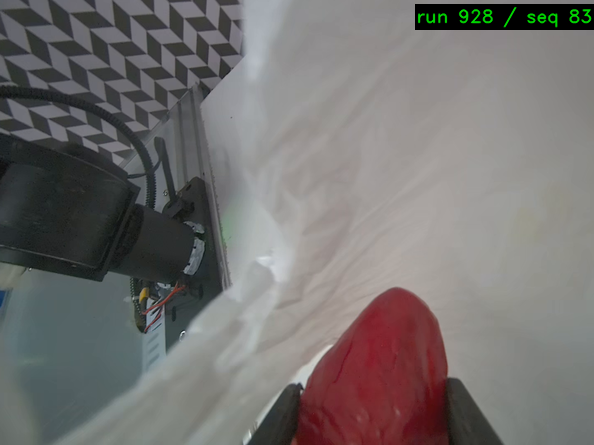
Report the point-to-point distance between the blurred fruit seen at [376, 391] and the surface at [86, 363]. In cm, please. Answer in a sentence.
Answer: A string stretched from the blurred fruit seen at [376, 391] to the surface at [86, 363] would measure 39.8 centimeters.
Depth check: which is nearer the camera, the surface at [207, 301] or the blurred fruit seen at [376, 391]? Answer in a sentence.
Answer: For the surface at [207, 301] versus the blurred fruit seen at [376, 391], closer to the camera is the blurred fruit seen at [376, 391].
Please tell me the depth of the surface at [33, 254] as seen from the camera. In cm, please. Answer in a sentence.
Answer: The depth at the surface at [33, 254] is 19.6 centimeters.
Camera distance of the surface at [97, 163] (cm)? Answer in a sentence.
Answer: In this image, the depth of the surface at [97, 163] is roughly 23.0 centimeters.
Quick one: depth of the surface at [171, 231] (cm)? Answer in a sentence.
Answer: The photo places the surface at [171, 231] at a depth of 26.7 centimeters.
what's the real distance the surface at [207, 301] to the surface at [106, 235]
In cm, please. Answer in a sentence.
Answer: The surface at [207, 301] and the surface at [106, 235] are 9.3 centimeters apart.
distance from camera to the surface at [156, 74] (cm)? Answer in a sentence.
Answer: Looking through the camera, the surface at [156, 74] is about 45.6 centimeters away.
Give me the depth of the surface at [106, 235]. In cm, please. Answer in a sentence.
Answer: The surface at [106, 235] is at a depth of 21.7 centimeters.
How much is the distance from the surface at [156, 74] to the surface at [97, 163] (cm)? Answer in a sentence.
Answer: As the crow flies, the surface at [156, 74] to the surface at [97, 163] is 28.7 centimeters.
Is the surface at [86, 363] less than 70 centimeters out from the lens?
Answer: yes
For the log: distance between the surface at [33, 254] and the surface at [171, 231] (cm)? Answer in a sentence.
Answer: Measured in 3D, the distance from the surface at [33, 254] to the surface at [171, 231] is 8.7 centimeters.
